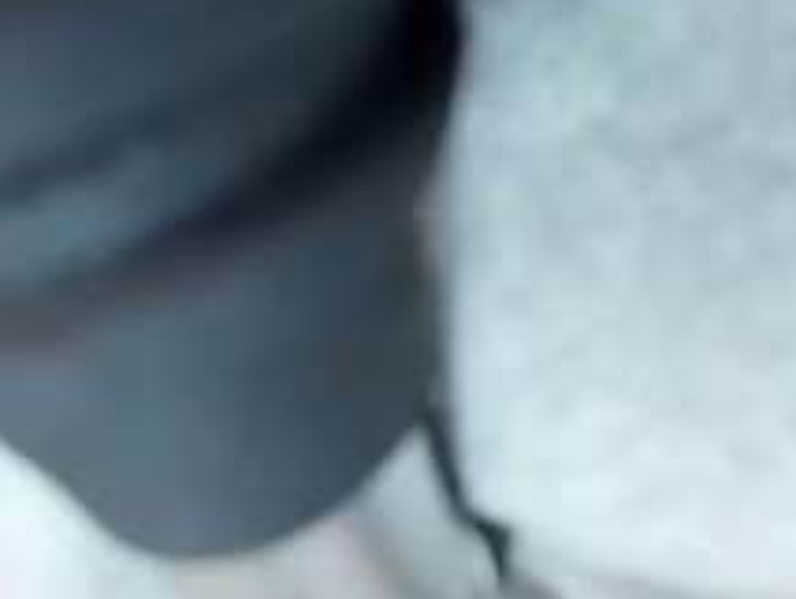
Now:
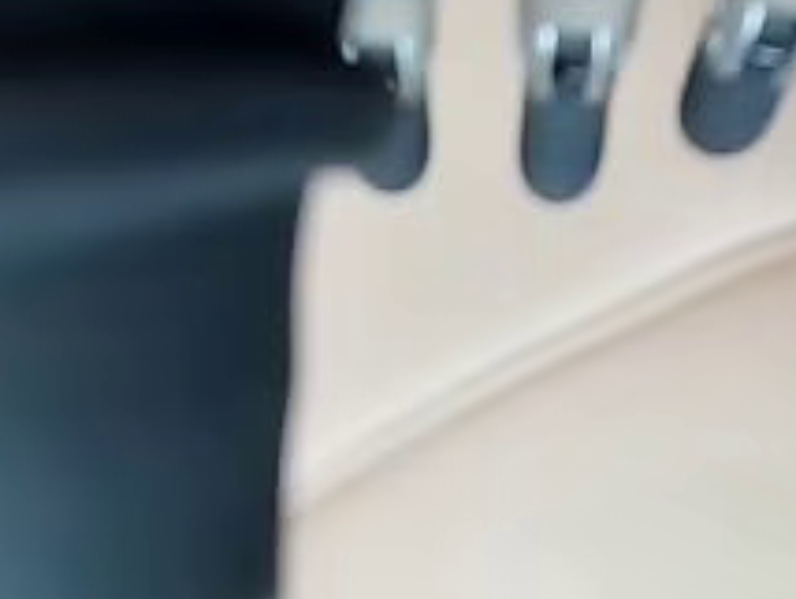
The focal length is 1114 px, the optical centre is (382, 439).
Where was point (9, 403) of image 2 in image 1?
moved
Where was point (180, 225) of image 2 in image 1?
on the gripper
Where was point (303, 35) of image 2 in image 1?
on the gripper
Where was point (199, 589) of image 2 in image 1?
on the gripper
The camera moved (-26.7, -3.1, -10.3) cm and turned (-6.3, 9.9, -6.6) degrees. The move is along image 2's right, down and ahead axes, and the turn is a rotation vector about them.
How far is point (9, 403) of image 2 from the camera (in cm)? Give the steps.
In image 1: it moved, so can't triangulate
Depth by eye ≈ 6.2 cm
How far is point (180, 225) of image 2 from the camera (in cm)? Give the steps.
In image 1: it moves with the camera, so can't triangulate
Depth by eye ≈ 6.4 cm
